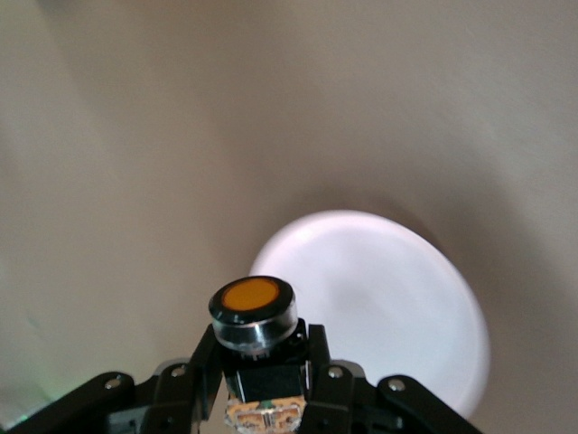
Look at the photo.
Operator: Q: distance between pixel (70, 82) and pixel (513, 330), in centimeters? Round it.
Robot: Estimated: 51 cm.
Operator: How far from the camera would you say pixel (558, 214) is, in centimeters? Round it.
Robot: It's roughly 22 cm from the lens.
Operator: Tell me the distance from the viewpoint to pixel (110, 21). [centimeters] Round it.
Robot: About 37 cm.
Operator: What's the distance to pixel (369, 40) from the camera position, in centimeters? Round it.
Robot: Pixel (369, 40) sits about 26 cm away.
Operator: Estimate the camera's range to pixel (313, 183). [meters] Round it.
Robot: Pixel (313, 183) sits about 0.29 m away.
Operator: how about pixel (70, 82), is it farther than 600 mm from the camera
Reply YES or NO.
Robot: NO
